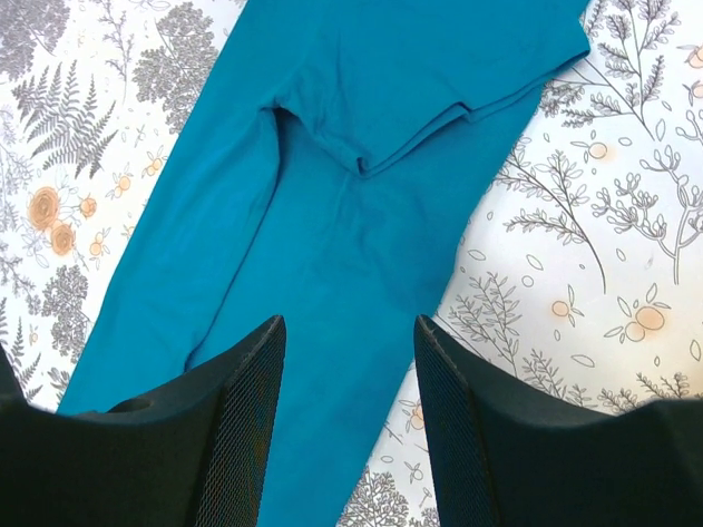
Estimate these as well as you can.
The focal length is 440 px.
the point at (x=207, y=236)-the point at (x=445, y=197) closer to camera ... point at (x=445, y=197)
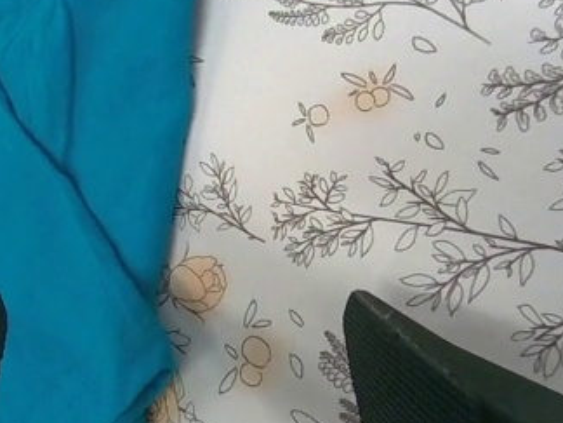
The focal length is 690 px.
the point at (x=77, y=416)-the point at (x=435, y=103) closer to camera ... point at (x=435, y=103)
